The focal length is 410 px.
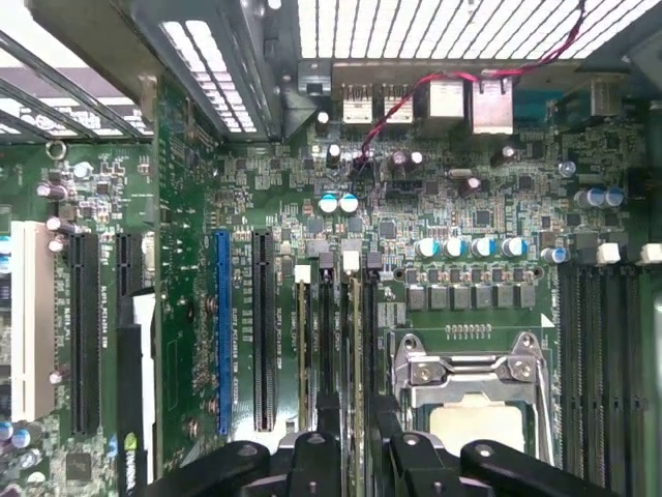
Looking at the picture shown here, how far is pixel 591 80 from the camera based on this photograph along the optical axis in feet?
0.567

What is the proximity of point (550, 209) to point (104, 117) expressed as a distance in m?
0.202

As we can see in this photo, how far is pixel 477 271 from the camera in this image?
193mm

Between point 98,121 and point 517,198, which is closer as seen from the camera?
point 98,121

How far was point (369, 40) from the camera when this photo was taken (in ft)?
0.476

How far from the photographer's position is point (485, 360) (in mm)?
188

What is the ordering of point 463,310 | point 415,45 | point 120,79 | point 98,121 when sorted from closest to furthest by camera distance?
point 120,79, point 415,45, point 98,121, point 463,310

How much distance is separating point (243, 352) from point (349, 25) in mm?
141

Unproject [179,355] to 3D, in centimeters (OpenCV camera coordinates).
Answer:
(-4.9, 3.3, 13.3)

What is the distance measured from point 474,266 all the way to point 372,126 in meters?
0.080

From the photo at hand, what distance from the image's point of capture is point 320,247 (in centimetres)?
18.7

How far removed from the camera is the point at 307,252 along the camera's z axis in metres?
0.188

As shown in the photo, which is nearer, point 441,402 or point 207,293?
point 207,293

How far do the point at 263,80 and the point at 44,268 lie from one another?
13.1 cm

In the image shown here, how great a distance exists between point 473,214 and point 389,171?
0.045 metres

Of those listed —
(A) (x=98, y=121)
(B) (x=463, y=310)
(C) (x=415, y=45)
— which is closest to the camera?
(C) (x=415, y=45)

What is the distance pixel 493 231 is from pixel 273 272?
0.106 m

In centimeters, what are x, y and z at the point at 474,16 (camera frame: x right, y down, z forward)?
(4.6, -7.6, 13.0)

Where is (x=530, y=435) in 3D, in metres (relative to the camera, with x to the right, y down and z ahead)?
(0.093, 0.083, 0.187)

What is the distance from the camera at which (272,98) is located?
0.159 m

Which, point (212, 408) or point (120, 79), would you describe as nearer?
point (120, 79)

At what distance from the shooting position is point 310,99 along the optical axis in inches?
7.14

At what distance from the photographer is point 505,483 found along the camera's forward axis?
0.095m
